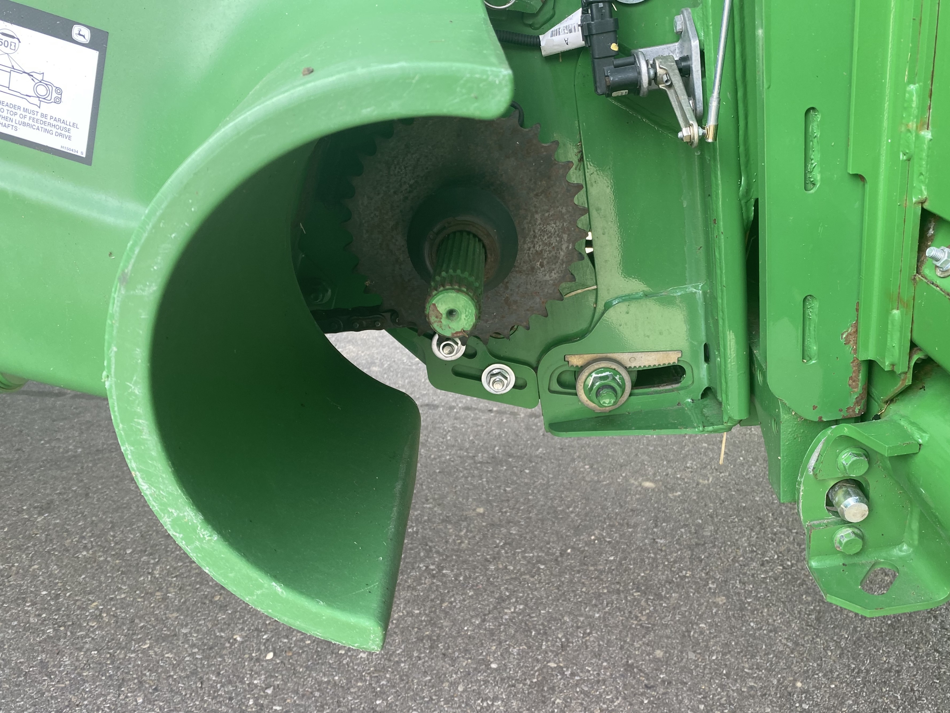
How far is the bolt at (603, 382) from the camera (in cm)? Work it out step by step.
Endpoints: (576, 386), (631, 386)
Real size ≈ 5.6 cm
Size in the image = 631 - 576 = 55 px
Focal length ≈ 790 px
Distance = focal length × real size / size in the image = 790 × 5.6 / 55 = 80.4 cm
